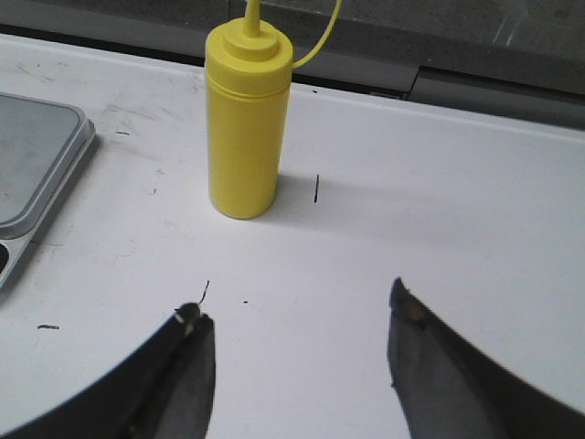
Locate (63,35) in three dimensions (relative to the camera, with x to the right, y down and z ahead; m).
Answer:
(-0.273, -0.209, 0.548)

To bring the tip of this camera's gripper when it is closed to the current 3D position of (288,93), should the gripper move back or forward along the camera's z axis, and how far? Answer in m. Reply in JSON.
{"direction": "forward", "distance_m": 0.209}

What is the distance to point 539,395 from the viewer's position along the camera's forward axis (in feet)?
0.229

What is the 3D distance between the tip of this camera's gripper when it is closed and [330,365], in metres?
0.248

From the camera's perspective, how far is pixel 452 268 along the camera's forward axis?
1.369 ft

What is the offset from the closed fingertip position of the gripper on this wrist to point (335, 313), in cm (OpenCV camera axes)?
(3.5, 5.5, 25.8)

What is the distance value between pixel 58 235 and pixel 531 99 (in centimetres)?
53.6

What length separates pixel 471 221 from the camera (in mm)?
455

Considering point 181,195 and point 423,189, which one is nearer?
point 181,195

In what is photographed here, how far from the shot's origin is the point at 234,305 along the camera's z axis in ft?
1.207

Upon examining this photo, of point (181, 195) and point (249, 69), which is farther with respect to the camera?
point (181, 195)

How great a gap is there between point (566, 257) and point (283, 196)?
28.1 centimetres

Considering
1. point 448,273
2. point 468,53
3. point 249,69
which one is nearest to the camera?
point 249,69

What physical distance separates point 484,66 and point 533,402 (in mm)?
511

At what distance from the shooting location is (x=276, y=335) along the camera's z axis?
1.170ft

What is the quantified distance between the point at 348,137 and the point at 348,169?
50 millimetres

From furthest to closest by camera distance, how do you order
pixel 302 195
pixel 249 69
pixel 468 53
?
pixel 468 53 → pixel 302 195 → pixel 249 69

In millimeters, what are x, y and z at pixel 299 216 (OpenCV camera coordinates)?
(9, 7, 432)

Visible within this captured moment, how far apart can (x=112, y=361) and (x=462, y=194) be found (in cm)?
36.6

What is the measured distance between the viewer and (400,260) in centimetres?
41.6

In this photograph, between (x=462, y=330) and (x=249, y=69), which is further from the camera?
(x=462, y=330)

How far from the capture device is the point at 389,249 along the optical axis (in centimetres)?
42.2

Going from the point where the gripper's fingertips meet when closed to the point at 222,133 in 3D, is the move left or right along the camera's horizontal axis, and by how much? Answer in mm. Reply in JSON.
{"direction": "left", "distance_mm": 53}

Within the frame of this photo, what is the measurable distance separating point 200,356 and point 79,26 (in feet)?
1.804

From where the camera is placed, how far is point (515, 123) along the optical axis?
1.834ft

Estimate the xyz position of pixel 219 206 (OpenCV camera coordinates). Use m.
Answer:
(-0.065, -0.002, 0.415)

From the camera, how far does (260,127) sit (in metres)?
0.326
